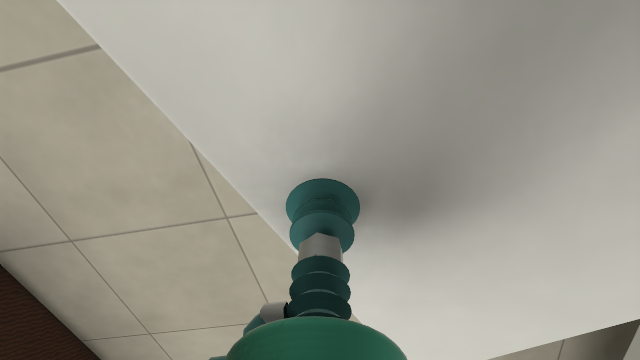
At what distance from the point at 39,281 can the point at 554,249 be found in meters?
1.280

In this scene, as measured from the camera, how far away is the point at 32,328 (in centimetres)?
104.9

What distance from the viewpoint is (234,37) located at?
0.092 metres

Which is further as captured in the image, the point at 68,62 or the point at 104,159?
the point at 104,159

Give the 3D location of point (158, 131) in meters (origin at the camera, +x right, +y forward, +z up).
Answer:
(-0.324, 0.742, 0.097)

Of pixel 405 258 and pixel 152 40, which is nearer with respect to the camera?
pixel 152 40

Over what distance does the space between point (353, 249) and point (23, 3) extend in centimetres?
75.8

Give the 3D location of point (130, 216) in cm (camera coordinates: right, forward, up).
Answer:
(-45.1, 88.0, -8.7)

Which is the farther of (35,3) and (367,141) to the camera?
(35,3)

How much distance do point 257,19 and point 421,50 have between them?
0.041 m

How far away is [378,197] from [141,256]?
989 mm

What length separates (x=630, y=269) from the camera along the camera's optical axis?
138 millimetres

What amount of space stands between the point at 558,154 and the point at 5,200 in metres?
1.103

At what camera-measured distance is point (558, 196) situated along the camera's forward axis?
0.391ft

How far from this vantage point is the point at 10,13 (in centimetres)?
61.8

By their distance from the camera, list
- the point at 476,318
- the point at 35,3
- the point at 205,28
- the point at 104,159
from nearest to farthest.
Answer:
the point at 205,28, the point at 476,318, the point at 35,3, the point at 104,159

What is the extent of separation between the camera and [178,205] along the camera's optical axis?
855 mm

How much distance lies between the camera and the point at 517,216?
124mm

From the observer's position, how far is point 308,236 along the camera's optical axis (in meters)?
0.110

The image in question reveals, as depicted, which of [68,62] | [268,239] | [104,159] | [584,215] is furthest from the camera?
[268,239]

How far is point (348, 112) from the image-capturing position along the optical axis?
104 mm

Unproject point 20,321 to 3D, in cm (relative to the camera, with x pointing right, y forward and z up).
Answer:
(-82.5, 101.9, -39.0)

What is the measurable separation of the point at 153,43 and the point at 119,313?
48.99 inches
